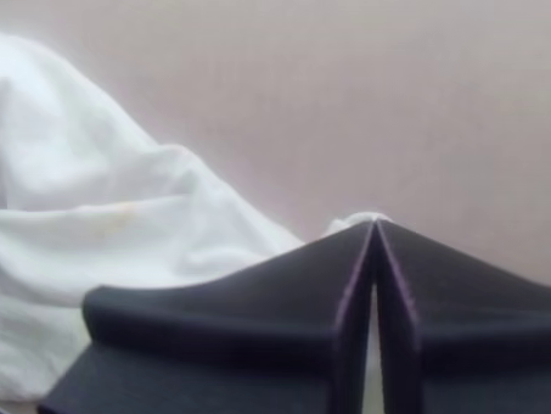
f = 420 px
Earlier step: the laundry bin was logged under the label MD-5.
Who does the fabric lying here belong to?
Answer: I can't tell who owns it from the photo.
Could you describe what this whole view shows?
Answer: A rumpled white cloth lies on a plain, pinkish-beige surface, filling much of the left side. Dark gripper fingers reach in from the bottom of the view, partly covering the cloth.
The surface at (515,249) and the point at (72,221): which one is nearer to the camera?
Answer: the surface at (515,249)
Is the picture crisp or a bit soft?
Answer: Soft and slightly blurry.
dist the surface at (135,149) to the point at (72,221)?
Answer: 5.5 centimetres
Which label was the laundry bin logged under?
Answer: MD-5
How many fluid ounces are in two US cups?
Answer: 16 fluid ounces
